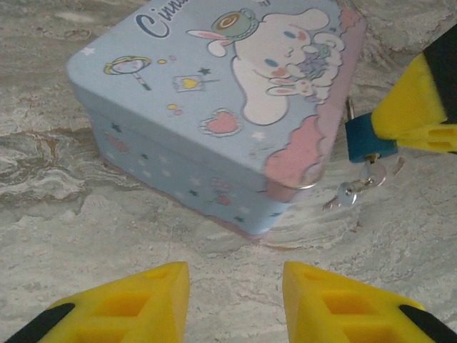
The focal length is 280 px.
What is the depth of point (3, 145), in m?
0.18
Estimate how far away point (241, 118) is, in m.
0.13
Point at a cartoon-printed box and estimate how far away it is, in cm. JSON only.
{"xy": [215, 101], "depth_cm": 13.3}
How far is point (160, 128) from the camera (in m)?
0.12
